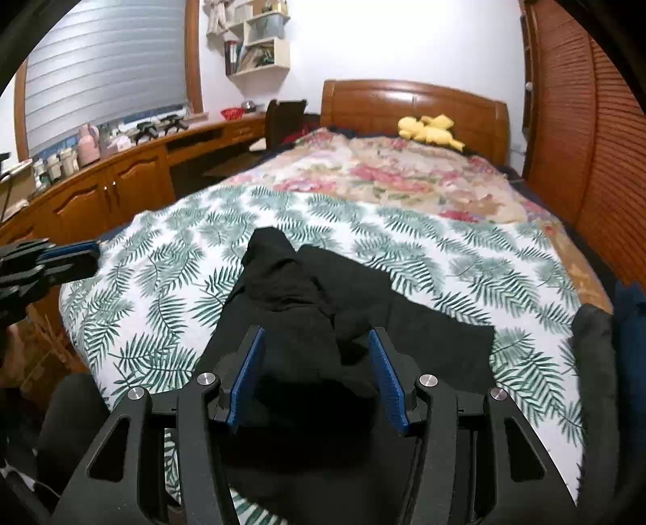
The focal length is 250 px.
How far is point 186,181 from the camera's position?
4.567ft

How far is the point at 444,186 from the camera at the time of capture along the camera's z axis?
2.798 feet

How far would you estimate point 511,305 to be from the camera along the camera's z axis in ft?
1.07

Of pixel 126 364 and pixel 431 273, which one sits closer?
pixel 126 364

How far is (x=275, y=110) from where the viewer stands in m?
1.21

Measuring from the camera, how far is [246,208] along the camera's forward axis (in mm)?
680

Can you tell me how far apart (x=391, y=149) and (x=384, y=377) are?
1553 millimetres

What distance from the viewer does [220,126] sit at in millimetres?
1413

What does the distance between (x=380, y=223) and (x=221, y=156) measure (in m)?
1.48

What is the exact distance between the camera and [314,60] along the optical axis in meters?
1.56

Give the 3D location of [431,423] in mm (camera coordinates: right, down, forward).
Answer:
(33, 43, 54)

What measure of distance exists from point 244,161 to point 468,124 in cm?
161.8

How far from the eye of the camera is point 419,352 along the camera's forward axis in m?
0.27

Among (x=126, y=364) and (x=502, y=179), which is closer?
(x=126, y=364)

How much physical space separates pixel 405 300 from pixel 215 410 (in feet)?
1.09

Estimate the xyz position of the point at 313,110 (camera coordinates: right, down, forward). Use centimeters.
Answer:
(-0.9, -135.9, 184.7)

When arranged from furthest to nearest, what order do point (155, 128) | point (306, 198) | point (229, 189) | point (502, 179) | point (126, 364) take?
point (155, 128) → point (502, 179) → point (229, 189) → point (306, 198) → point (126, 364)
